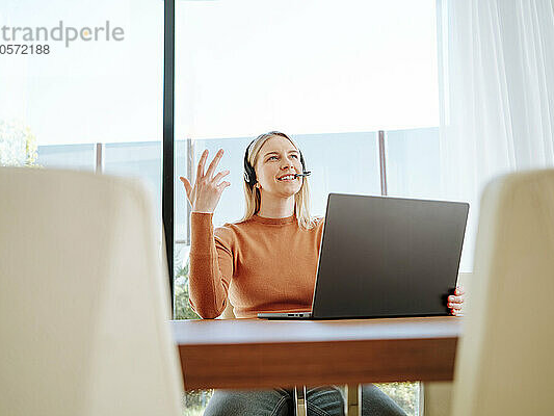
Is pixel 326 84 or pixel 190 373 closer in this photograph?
pixel 190 373

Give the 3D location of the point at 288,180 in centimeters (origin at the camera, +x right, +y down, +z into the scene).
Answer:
(4, -9, 193)

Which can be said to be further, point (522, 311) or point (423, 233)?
point (423, 233)

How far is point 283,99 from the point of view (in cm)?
278

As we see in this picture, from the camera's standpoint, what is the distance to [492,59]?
107 inches

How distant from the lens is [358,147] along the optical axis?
277 centimetres

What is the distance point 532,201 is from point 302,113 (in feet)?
7.47

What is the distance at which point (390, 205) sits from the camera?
1.14 meters

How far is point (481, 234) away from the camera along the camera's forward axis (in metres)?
0.58

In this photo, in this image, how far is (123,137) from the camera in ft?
8.86

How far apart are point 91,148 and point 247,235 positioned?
3.81ft

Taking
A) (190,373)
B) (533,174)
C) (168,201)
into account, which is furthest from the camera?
(168,201)

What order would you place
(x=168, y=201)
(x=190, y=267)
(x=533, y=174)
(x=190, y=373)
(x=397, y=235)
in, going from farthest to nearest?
(x=168, y=201) → (x=190, y=267) → (x=397, y=235) → (x=190, y=373) → (x=533, y=174)

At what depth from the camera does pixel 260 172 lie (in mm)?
2003

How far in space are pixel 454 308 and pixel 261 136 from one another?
1.05m

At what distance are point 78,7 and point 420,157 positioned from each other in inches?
71.7

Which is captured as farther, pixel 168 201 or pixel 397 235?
pixel 168 201

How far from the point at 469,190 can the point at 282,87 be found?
1011 mm

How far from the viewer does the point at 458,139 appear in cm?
268

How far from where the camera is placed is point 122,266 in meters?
0.53

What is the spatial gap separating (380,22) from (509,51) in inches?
25.3

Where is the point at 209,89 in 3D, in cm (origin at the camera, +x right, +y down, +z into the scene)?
(-32, -57, 276)

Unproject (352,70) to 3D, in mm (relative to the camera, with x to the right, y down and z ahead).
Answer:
(376, -681, 2829)
